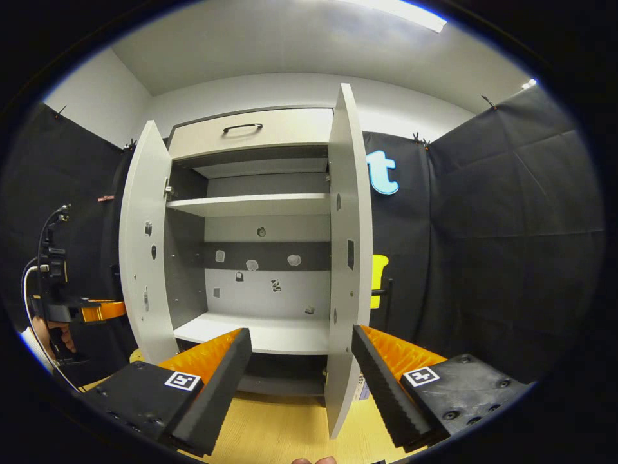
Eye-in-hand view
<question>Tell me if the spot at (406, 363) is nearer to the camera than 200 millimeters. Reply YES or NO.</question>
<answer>YES</answer>
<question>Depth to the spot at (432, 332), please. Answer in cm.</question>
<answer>70.0 centimeters</answer>
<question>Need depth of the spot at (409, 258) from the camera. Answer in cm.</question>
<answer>84.8 centimeters</answer>
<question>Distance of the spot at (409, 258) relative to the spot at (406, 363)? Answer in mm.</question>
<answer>871 millimeters</answer>
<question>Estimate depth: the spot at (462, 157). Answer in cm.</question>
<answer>68.2 centimeters</answer>
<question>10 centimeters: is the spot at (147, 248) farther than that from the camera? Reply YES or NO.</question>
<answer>YES</answer>
